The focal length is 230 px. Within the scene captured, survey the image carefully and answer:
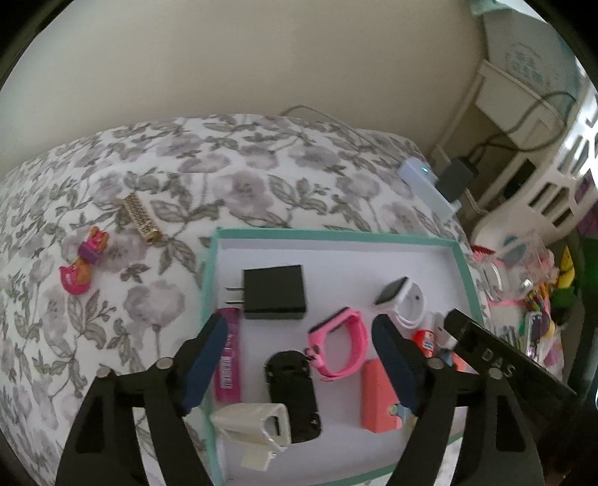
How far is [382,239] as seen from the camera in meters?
0.235

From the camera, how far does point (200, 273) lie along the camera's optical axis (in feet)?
0.685

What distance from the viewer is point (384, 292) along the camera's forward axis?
0.221 metres

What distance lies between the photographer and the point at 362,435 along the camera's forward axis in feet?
0.507

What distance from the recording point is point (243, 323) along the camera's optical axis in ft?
0.625

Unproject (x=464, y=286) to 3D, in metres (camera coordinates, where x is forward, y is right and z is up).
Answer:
(0.235, 0.210, -0.037)

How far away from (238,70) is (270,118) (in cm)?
11.9

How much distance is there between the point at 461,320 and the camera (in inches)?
5.40

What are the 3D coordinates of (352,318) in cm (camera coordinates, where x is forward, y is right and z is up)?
(19.4, 4.8, -5.4)

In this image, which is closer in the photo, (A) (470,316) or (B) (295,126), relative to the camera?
(A) (470,316)

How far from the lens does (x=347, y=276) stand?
230mm

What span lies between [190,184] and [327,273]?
0.641 feet

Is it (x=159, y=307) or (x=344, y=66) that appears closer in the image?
(x=159, y=307)

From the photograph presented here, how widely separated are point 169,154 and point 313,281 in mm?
276

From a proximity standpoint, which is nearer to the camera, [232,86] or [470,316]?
[470,316]

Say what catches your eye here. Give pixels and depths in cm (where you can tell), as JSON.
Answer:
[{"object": "pink-and-orange toy", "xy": [84, 267]}, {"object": "magenta stick", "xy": [228, 359], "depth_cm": 16.4}, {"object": "tray", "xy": [464, 269], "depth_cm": 23.8}, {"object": "black car-shaped toy", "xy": [293, 396], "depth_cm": 14.5}, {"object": "white adapter", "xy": [258, 424], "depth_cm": 11.0}, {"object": "gold studded bar", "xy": [139, 219], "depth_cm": 20.8}]

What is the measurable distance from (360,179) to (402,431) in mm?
321

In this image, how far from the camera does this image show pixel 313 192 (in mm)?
281
